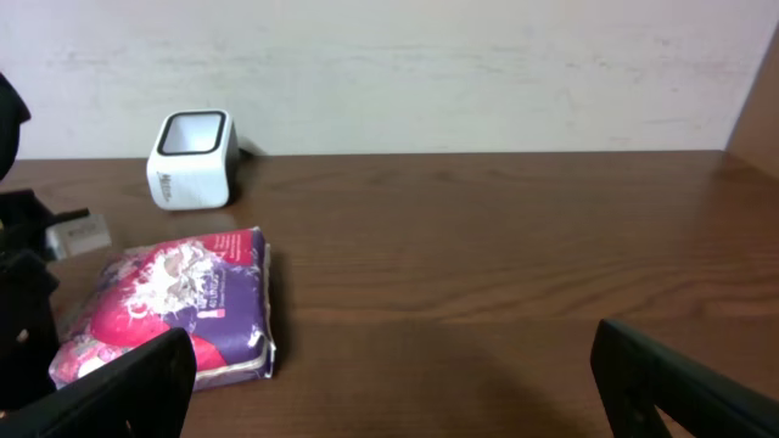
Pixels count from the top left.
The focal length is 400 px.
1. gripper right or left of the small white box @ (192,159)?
right
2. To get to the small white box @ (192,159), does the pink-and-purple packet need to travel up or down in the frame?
up
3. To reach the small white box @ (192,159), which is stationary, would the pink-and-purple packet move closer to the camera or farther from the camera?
farther
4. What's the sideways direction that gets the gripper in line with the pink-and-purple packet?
left
